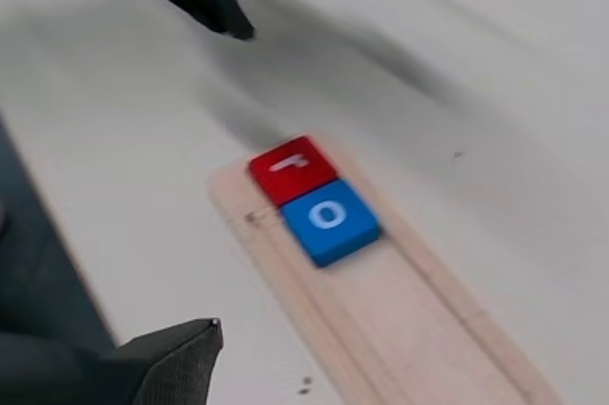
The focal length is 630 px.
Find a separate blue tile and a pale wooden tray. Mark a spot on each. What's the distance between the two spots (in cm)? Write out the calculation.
Separate blue tile: pixel (331, 219), depth ≈ 24.7 cm
Pale wooden tray: pixel (439, 389), depth ≈ 21.7 cm
Gap across the image ≈ 7.3 cm
Depth gap = 24.7 − 21.7 = 3.0 cm
Straight-line distance = √(gap across the image² + depth gap²) = √(7.3² + 3.0²) = 7.9 cm
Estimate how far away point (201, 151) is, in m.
0.282
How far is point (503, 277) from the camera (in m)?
0.244
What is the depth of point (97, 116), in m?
0.296
